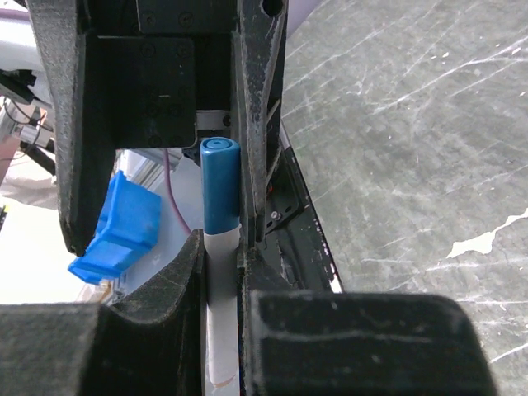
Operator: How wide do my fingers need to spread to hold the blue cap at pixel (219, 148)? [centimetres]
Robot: 1.2
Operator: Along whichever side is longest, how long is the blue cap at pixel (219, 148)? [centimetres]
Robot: 3.0
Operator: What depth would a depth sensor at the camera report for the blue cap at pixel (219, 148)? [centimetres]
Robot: 10.7
